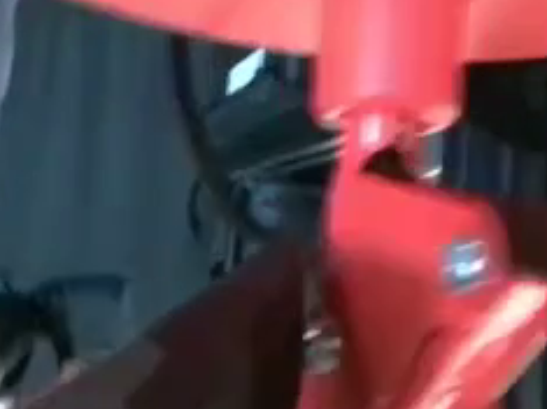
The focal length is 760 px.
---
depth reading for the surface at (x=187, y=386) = 6.7 centimeters
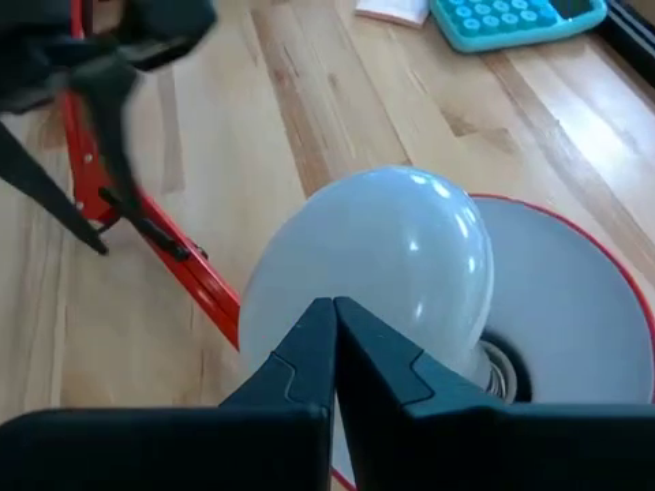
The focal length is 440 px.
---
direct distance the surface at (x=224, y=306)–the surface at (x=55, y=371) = 11.7 centimeters
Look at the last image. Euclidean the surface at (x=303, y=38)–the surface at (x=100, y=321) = 34.2 centimeters
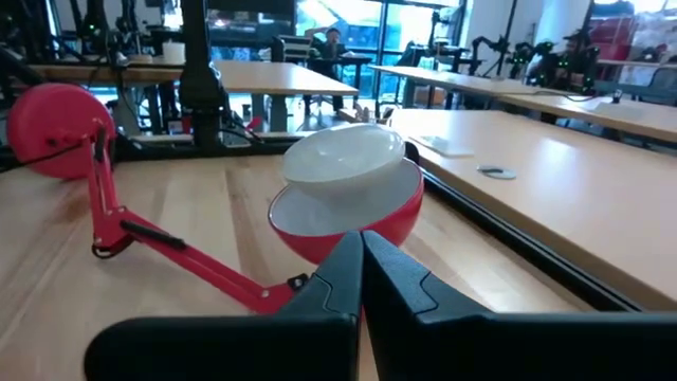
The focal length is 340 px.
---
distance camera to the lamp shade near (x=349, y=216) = 23.3 centimeters
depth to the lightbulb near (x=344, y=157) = 24.2 centimeters
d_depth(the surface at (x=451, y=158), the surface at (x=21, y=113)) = 30.1 centimeters
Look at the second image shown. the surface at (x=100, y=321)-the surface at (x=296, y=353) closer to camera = the surface at (x=296, y=353)
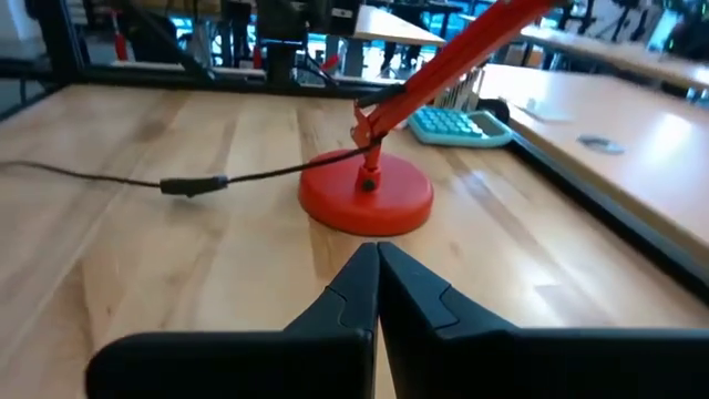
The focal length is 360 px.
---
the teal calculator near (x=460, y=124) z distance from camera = 57.3 centimeters
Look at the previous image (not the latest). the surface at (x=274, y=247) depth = 41.0 centimeters
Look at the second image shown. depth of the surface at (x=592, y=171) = 36.1 centimeters
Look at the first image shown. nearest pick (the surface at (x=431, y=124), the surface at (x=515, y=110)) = the surface at (x=431, y=124)
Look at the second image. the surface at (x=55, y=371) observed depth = 27.4 centimeters
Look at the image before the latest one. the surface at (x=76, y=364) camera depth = 24.9 centimeters
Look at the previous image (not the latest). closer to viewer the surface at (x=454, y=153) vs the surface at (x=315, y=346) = the surface at (x=315, y=346)
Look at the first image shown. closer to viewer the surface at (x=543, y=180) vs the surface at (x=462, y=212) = the surface at (x=462, y=212)
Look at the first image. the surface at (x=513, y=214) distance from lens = 8.8 centimeters
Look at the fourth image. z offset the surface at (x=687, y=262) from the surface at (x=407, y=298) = 26.6 centimeters
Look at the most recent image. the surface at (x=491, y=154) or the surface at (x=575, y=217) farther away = the surface at (x=491, y=154)
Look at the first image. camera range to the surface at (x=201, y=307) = 8.2 centimeters
